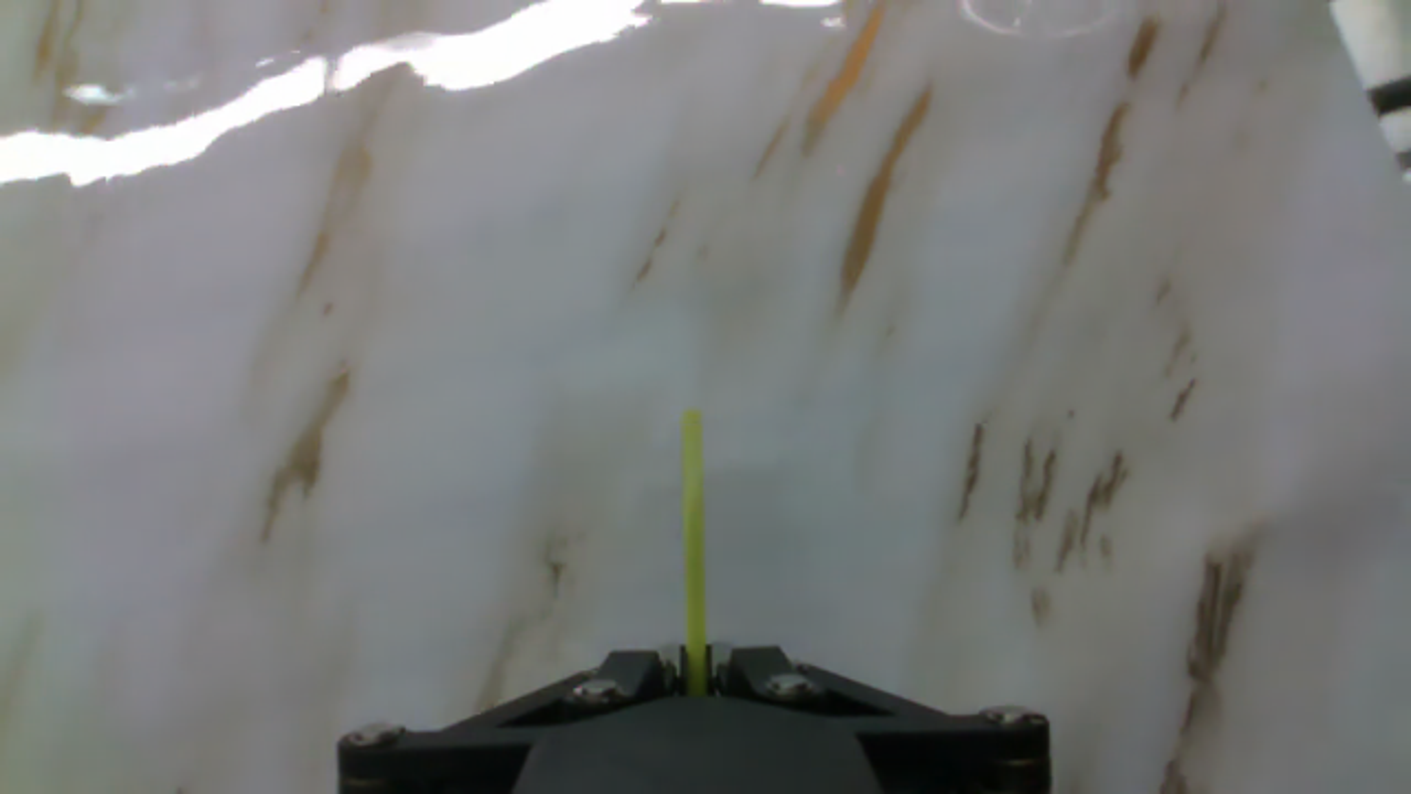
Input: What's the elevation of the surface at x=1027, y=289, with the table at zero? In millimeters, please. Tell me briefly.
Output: Its height is 0 mm.
